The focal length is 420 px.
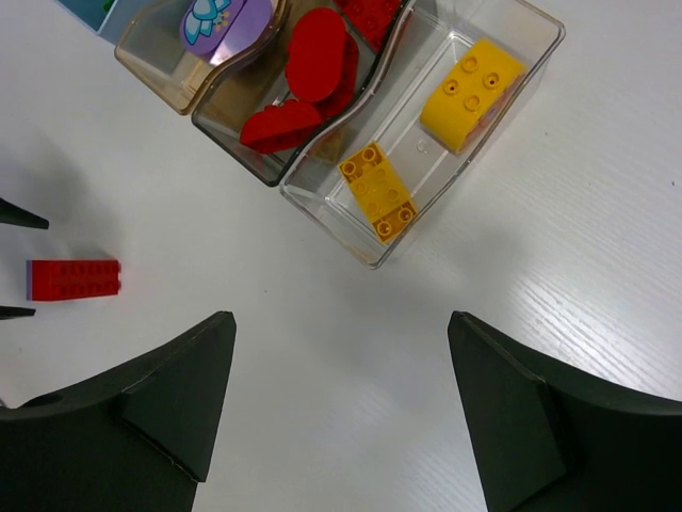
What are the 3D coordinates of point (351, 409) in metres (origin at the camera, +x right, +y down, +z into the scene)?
(0.002, 0.108, 0.307)

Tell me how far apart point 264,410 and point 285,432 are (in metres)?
0.023

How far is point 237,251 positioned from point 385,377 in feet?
0.495

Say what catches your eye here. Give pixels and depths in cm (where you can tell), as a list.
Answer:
- clear bin (319, 207)
- dark grey bin (218, 132): 28.5 cm

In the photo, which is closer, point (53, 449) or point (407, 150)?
point (53, 449)

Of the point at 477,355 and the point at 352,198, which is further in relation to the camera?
the point at 352,198

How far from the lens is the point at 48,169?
0.396m

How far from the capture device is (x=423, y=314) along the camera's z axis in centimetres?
29.2

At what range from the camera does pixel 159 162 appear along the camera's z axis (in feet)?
1.175

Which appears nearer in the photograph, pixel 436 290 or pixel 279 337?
pixel 436 290

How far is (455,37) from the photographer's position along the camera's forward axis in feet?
0.934

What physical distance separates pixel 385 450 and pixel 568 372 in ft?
0.783

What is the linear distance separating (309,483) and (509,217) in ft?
0.800

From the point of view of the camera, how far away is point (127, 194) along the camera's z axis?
0.368m

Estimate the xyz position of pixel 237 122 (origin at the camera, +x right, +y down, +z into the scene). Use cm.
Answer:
(-8.5, -10.5, 31.7)

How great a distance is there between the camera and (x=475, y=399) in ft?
0.395

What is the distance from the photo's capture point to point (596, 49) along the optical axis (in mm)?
260

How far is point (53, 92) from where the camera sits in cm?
39.5
